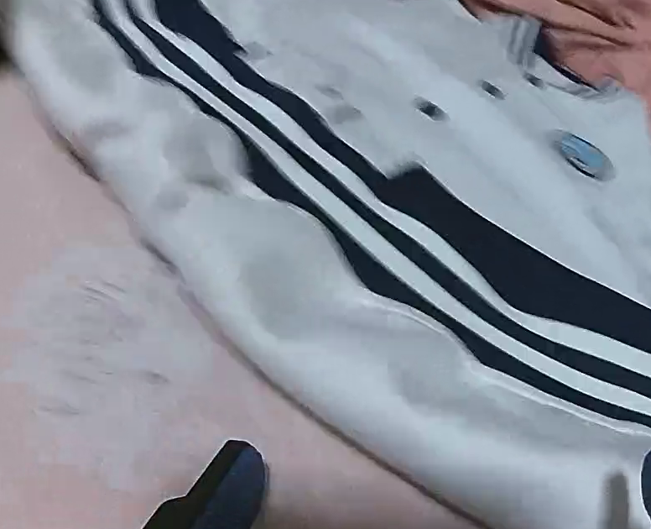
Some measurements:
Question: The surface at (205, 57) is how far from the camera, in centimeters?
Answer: 26.7

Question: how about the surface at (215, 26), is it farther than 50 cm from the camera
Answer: No.

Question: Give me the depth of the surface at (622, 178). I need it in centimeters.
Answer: 37.9

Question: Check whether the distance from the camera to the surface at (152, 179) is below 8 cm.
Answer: No.

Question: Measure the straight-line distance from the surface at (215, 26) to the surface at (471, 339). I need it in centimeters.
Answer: 25.7

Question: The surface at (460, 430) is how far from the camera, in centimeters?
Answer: 13.7

